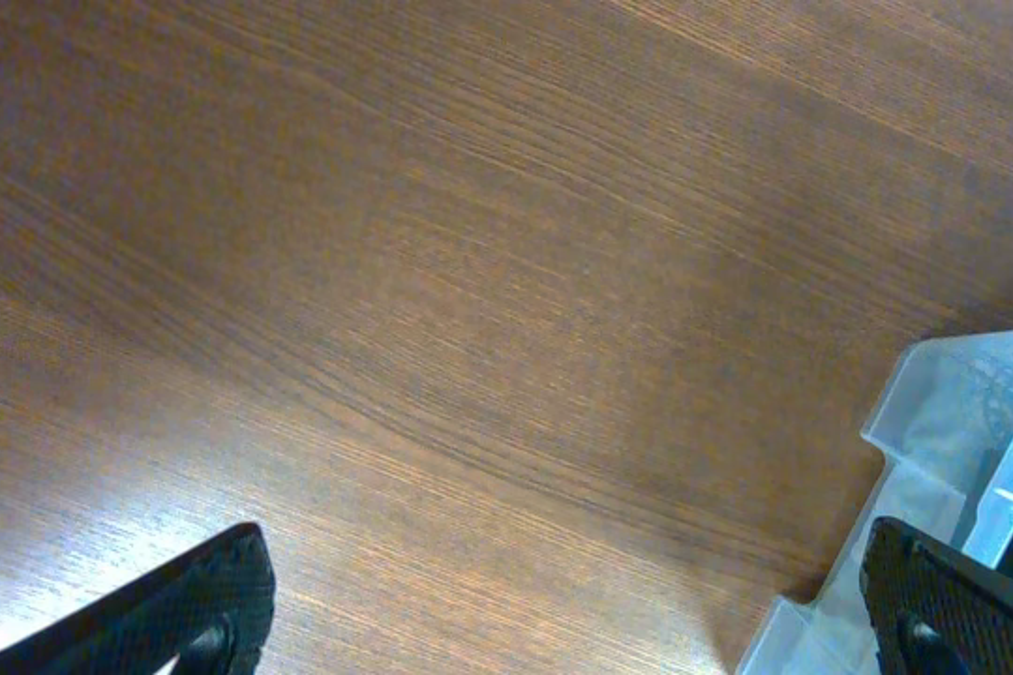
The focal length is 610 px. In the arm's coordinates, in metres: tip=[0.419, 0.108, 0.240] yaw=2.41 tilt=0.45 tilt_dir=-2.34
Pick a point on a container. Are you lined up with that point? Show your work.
Container: pixel (989, 394)
Going straight down, the gripper lands at: (562, 394)
Gap right in the image ≈ 0.193 m
Gap up in the image ≈ 0.009 m
Image right, in the arm's axes = (cos(yaw), sin(yaw)) = (cos(2.41), sin(2.41)) = (-0.744, 0.668)
Image up, in the arm's axes = (-sin(yaw), cos(yaw)) = (-0.668, -0.744)
Move = gap right * image right + gap up * image up = 0.193 * (-0.744, 0.668) + 0.009 * (-0.668, -0.744) = (-0.150, 0.122) m
New position = tip + move = (0.419, 0.108) + (-0.150, 0.122) = (0.269, 0.230) m
Length of the move = sqrt((-0.150)^2 + 0.122^2) = 0.193 m
Lined up (within 0.02 m)? 0.193 >= 0.02, so no
